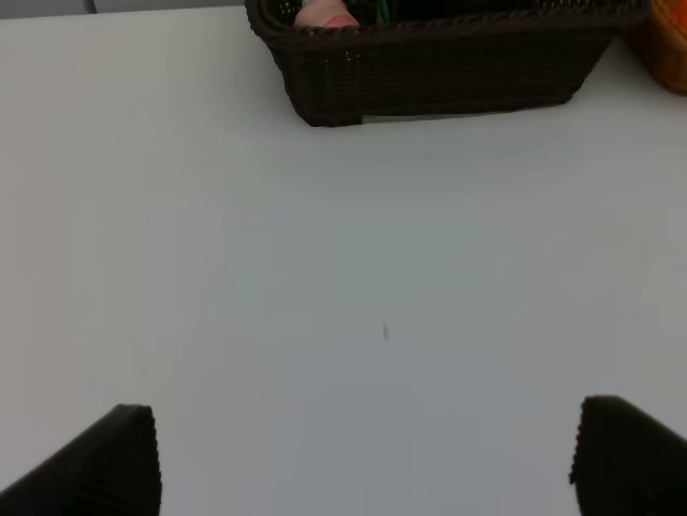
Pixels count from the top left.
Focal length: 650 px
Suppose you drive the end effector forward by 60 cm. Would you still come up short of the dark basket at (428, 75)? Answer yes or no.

No.

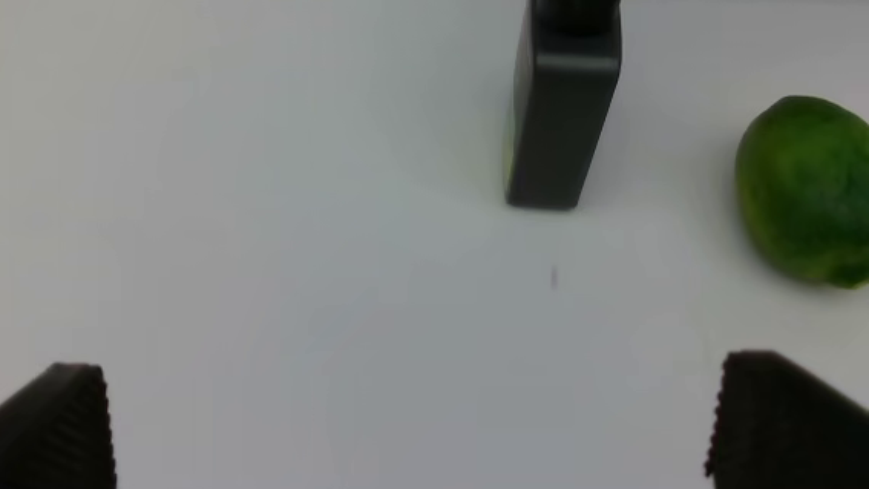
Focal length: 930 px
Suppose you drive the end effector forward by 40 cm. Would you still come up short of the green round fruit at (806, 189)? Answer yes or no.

No.

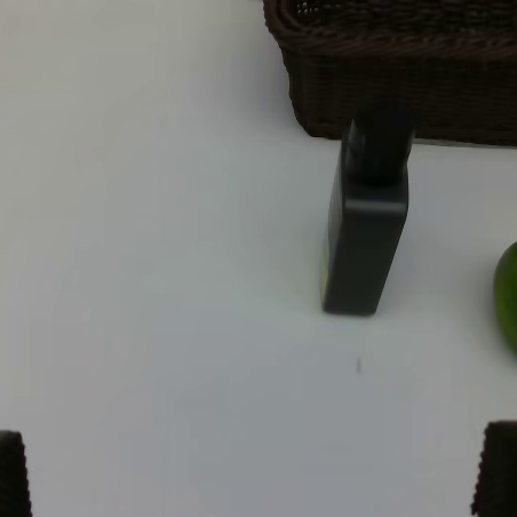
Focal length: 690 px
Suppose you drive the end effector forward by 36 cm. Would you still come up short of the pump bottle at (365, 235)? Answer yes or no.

No.

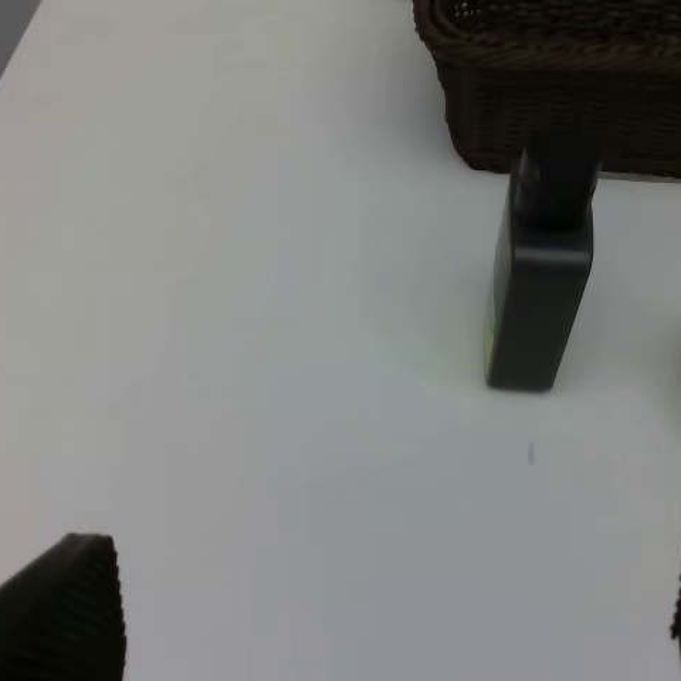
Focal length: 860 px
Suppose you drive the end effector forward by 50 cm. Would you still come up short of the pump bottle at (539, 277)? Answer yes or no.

No.

